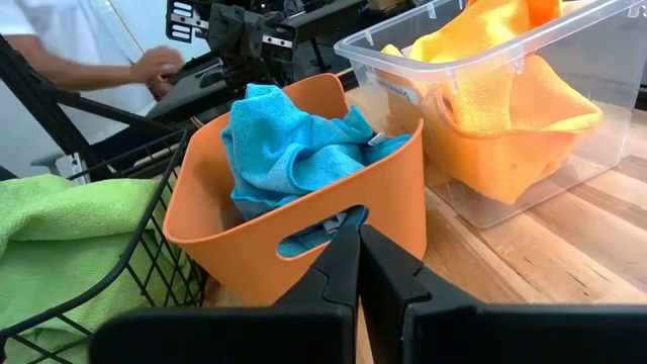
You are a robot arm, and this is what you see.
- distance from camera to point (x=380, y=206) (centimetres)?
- Estimated at 21.3cm.
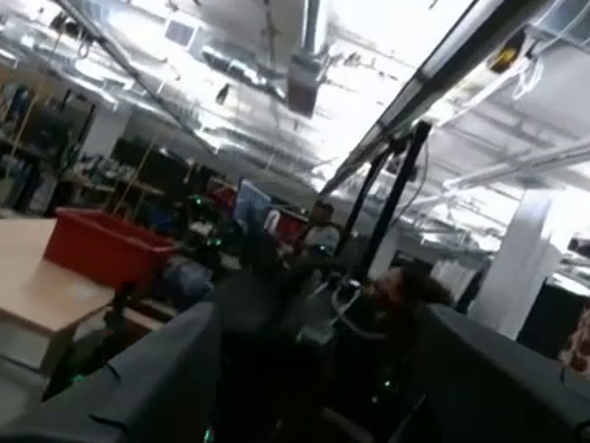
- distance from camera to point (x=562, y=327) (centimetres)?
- Estimated at 342.6cm.
